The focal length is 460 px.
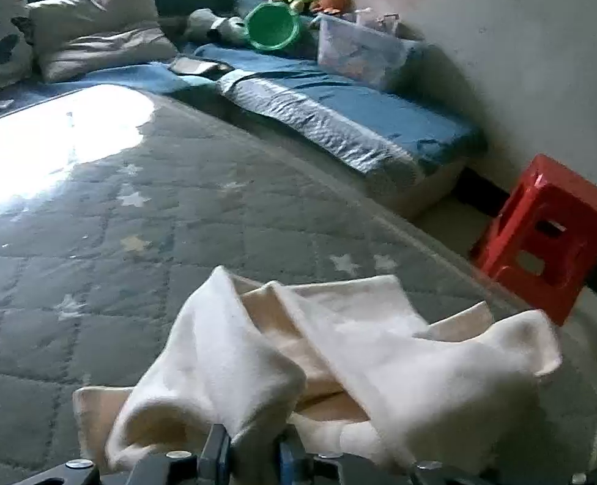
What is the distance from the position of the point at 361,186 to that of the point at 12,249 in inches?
47.11

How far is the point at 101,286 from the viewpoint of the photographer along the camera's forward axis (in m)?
0.284

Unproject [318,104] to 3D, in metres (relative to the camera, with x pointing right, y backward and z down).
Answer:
(0.073, -1.505, -0.473)

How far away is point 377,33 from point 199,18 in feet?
2.806

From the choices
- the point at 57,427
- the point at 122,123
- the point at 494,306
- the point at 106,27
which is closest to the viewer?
the point at 57,427

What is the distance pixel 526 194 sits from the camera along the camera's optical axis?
4.015 feet

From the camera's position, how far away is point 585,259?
1.180 metres

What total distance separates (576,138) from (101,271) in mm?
1837

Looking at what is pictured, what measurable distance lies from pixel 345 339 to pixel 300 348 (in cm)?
2.6

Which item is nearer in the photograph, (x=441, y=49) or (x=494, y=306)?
(x=494, y=306)

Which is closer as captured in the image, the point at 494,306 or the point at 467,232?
the point at 494,306

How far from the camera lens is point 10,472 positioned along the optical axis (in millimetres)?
171

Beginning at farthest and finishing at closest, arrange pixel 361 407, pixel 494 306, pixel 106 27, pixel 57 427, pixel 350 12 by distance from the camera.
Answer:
1. pixel 350 12
2. pixel 106 27
3. pixel 494 306
4. pixel 57 427
5. pixel 361 407

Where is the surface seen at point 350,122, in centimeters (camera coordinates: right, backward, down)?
(16.9, -143.6, -39.0)

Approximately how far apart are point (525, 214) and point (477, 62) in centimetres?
85.9

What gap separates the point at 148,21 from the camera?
1785 millimetres

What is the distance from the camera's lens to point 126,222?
34.3 cm

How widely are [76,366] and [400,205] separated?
1.352 metres

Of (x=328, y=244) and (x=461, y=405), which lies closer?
(x=461, y=405)

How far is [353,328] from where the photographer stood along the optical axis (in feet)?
0.723

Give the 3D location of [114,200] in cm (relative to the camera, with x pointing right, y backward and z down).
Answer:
(-15.3, -36.3, -3.9)

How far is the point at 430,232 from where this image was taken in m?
1.696

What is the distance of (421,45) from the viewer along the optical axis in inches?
66.77
